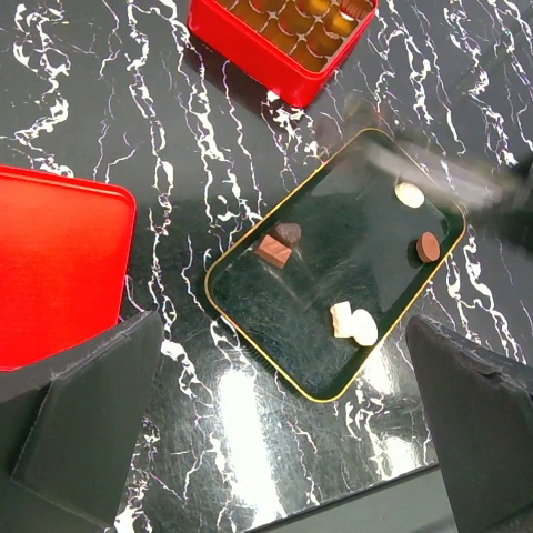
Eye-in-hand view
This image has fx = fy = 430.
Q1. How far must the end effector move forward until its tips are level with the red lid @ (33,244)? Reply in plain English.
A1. Along where the gripper points, the separation between its tips and the red lid @ (33,244) is 19.4 cm.

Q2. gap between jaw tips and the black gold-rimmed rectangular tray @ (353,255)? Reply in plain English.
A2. The distance from the fingertips to the black gold-rimmed rectangular tray @ (353,255) is 36.2 cm.

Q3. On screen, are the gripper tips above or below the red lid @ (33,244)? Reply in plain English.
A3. The gripper tips appear below the red lid @ (33,244) in the picture.

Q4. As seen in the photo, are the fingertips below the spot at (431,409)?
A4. No.

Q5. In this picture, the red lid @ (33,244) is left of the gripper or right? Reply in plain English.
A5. To reach the red lid @ (33,244), the hand has to go left.

